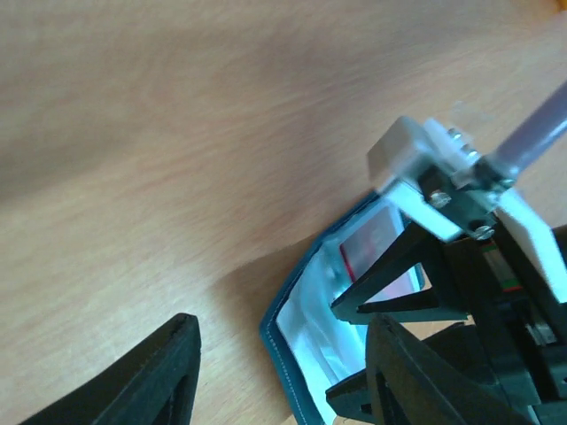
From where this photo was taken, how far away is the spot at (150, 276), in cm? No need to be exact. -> Estimated at 17 centimetres.
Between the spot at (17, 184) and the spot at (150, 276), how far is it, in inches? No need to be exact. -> 3 inches or so.
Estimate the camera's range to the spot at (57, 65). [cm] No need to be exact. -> Estimated at 14 centimetres.
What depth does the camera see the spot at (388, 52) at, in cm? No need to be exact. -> Looks like 25 centimetres.
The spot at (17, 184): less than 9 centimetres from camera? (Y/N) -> N.
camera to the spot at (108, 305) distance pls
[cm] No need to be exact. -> The camera is 16 centimetres from the spot at (108, 305).
